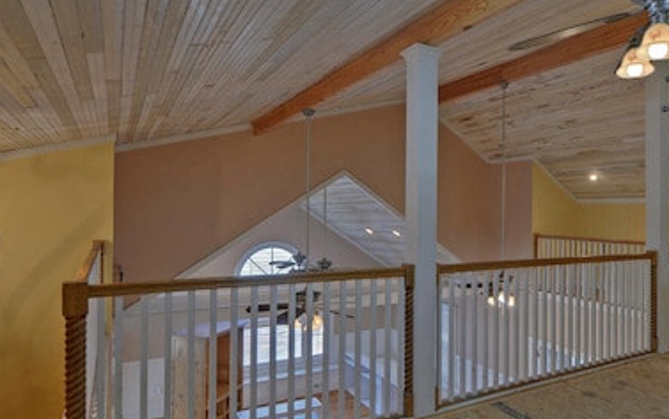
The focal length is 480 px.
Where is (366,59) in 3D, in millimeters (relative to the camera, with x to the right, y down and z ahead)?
(285, -1199, 3859)

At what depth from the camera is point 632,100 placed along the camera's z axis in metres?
4.86

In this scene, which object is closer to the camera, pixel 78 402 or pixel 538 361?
pixel 78 402

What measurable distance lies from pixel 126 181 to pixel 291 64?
338 cm

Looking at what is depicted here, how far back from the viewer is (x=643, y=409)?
3.05 m

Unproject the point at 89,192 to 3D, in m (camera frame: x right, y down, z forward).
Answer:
(-2.57, -0.18, 5.75)

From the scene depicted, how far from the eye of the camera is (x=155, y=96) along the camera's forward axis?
13.1ft

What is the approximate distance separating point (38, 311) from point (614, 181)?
789 centimetres

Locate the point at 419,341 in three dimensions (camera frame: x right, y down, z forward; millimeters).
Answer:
(598, 898, 3211)

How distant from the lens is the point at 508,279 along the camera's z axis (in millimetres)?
3631

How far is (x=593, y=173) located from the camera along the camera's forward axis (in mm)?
7127

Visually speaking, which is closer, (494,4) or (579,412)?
(494,4)

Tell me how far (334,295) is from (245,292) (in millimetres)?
1203

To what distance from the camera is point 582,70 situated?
4.66 meters

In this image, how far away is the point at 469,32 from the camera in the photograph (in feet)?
12.7

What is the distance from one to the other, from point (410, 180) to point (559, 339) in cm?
192

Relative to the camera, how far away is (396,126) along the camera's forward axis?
7088mm

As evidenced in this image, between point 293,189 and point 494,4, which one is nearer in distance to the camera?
point 494,4

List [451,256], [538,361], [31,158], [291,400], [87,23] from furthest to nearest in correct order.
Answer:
[451,256], [31,158], [538,361], [291,400], [87,23]

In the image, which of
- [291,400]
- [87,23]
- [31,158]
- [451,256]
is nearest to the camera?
[87,23]

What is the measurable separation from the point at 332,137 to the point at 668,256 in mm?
4403

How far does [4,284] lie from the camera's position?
5.70 meters

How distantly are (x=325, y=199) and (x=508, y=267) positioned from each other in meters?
4.93
